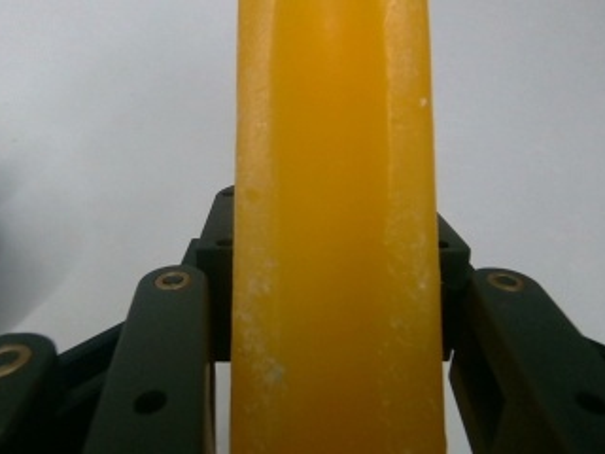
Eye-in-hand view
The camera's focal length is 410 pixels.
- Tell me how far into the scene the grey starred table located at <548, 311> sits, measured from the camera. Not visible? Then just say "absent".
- absent
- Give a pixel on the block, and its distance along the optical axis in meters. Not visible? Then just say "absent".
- <333, 227>, 0.070 m
